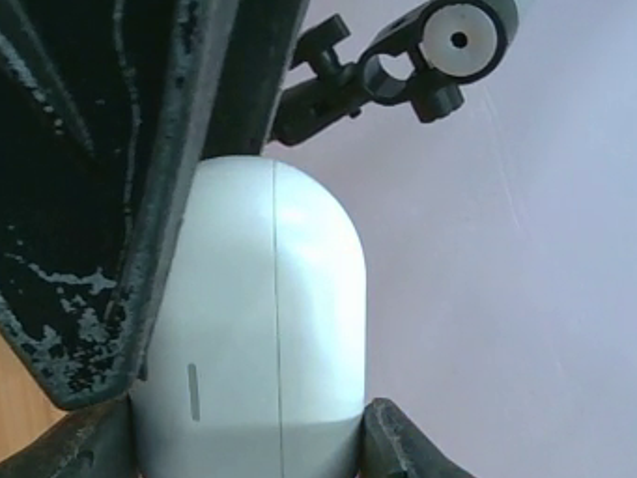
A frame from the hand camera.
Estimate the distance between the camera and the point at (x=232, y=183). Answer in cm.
12.6 centimetres
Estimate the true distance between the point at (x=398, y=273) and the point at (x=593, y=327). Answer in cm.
16.1 centimetres
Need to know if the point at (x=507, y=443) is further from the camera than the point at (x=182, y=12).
yes
